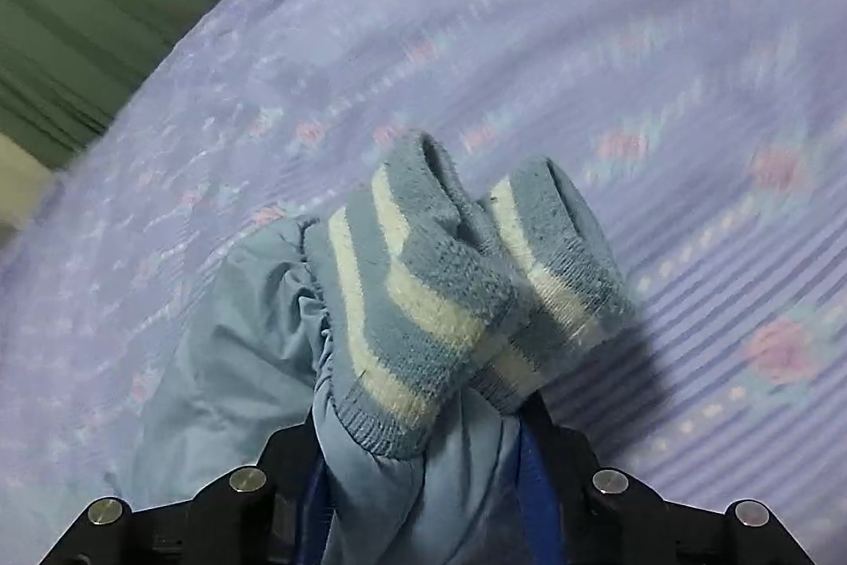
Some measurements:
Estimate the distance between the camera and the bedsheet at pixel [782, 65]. Its depth is about 5.7 in.
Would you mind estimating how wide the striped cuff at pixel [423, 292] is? I'd put it at 1.6 in.
